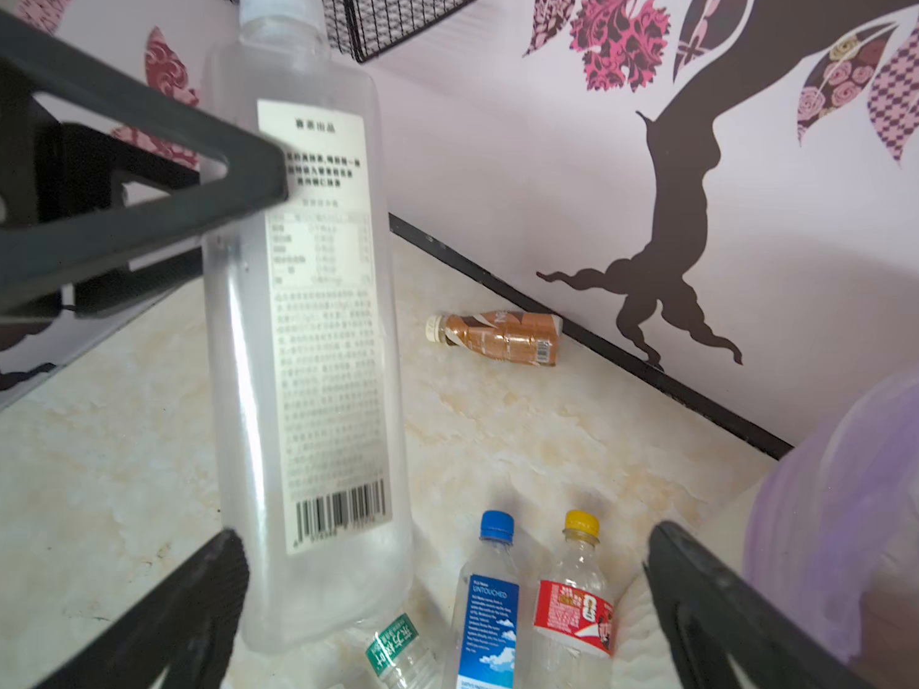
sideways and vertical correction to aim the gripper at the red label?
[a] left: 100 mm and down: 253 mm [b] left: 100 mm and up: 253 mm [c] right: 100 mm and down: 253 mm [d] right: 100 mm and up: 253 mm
[c]
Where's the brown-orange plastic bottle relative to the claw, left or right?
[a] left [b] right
[b]
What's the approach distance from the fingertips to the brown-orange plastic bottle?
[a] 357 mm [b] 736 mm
[a]
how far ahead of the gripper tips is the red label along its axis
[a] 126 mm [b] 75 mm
[a]
